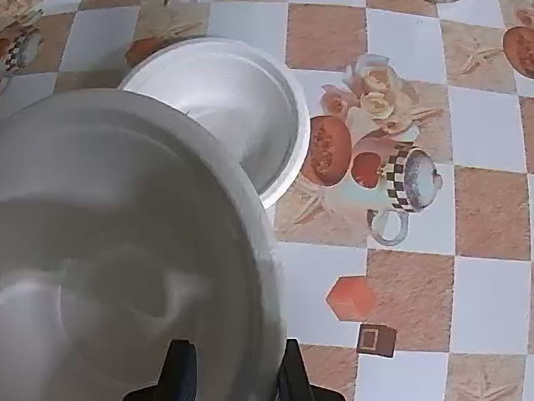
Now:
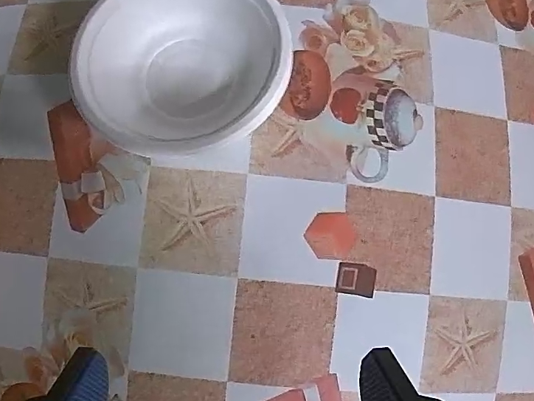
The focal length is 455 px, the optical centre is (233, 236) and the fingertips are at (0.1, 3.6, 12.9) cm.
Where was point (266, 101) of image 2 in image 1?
[287, 171]
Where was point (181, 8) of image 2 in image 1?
[202, 84]
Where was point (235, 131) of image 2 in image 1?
[259, 201]
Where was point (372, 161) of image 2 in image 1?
[392, 224]
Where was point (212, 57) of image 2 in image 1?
[233, 131]
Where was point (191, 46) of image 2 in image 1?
[213, 120]
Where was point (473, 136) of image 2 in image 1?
[492, 192]
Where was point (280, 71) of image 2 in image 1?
[298, 142]
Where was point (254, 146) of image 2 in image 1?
[278, 214]
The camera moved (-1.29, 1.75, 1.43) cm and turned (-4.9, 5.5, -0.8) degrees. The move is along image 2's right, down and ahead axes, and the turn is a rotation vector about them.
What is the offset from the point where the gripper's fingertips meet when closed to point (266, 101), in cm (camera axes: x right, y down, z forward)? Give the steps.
Match in image 1: (287, 171)
Lens distortion: too large to triangulate
Depth ≈ 24.4 cm
Right of the camera ≈ 1.8 cm
Down from the camera ≈ -7.5 cm
Offset = (right, down, depth) − fingertips = (1.8, -7.5, 24.4) − (0.1, 3.6, 12.9) = (1.7, -11.1, 11.5) cm
Would the fingertips close on that exact spot? no
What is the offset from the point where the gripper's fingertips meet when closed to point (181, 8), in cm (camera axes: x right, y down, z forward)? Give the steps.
Match in image 1: (202, 84)
Lens distortion: too large to triangulate
Depth ≈ 27.4 cm
Right of the camera ≈ -3.4 cm
Down from the camera ≈ -15.1 cm
Offset = (right, down, depth) − fingertips = (-3.4, -15.1, 27.4) − (0.1, 3.6, 12.9) = (-3.5, -18.7, 14.5) cm
Would the fingertips close on that exact spot? no
